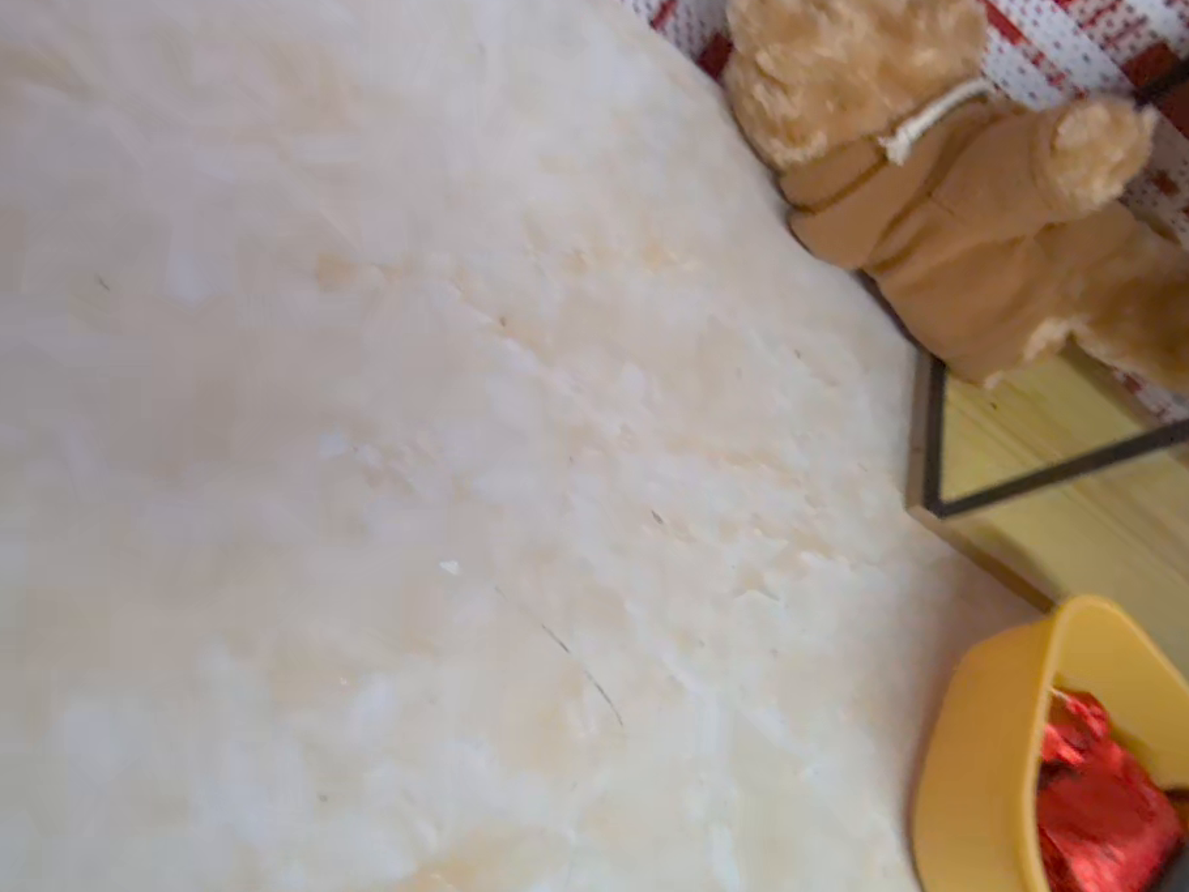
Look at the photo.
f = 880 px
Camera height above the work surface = 276 mm
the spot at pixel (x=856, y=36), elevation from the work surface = 85 mm
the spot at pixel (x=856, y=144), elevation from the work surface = 59 mm
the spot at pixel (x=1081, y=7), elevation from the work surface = 128 mm
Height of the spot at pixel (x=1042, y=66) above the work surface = 98 mm
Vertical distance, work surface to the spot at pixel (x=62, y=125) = 0 mm
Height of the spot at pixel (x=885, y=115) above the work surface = 76 mm
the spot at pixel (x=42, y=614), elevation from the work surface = 0 mm
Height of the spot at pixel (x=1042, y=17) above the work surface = 113 mm
